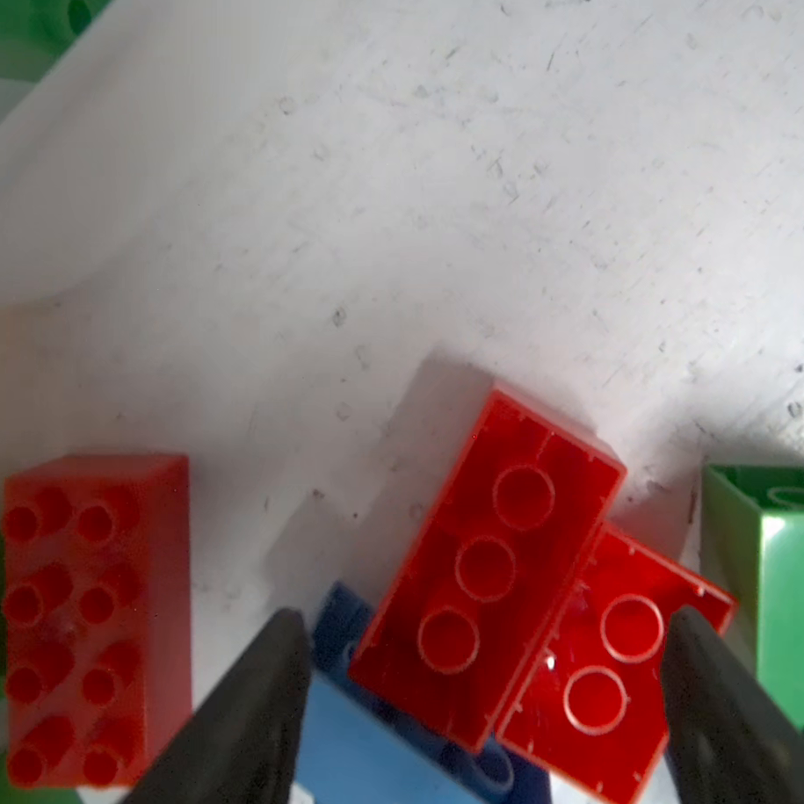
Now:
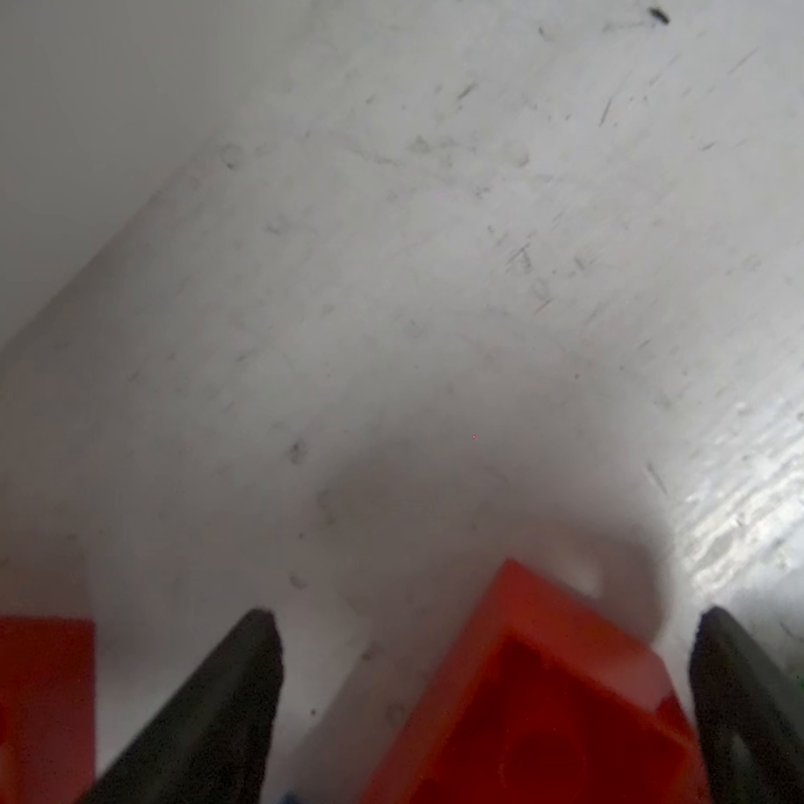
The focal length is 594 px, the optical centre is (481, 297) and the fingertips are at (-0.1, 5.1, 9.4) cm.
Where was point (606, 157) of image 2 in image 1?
[552, 94]
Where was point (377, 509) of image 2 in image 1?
[399, 356]
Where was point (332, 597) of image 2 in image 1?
[366, 425]
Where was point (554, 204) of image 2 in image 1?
[517, 128]
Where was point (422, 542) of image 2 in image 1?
[432, 379]
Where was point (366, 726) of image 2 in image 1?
[396, 521]
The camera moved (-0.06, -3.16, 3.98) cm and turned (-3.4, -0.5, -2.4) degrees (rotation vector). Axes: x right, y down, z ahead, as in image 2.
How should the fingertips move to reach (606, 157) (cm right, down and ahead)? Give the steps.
Same point in image 1: (552, 94)
Lens distortion: small, but non-square pixels can throw off triangulation
Depth by eye ≈ 10.1 cm
Right of the camera ≈ 2.1 cm
Down from the camera ≈ -2.2 cm
From the fingertips = (right, down, depth) − fingertips = (2.1, -2.2, 10.1) − (-0.1, 5.1, 9.4) = (2.2, -7.3, 0.7) cm
Between the fingers? no
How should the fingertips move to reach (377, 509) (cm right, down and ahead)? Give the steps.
Same point in image 1: (399, 356)
Lens distortion: small
Corrected for the turn = (399, 356) rotated by (3.4, 0.5, 2.4) degrees = (403, 317)
Parallax in y = 317 − 509 = -192 px
Pixels from centre = 317 − 297 = 20 px
Depth = (focal length × move down − pixels from centre × move ahead) ÷ parallax = (594 × (-3.16) − 20 × 3.98) ÷ (-192) = (-1877.04 − 79.6) ÷ (-192) = -1956.64 ÷ (-192) = 10.2 cm
Right of the camera ≈ -1.8 cm
Down from the camera ≈ 3.4 cm
From the fingertips = (right, down, depth) − fingertips = (-1.8, 3.4, 10.2) − (-0.1, 5.1, 9.4) = (-1.7, -1.7, 0.8) cm
Between the fingers? maybe
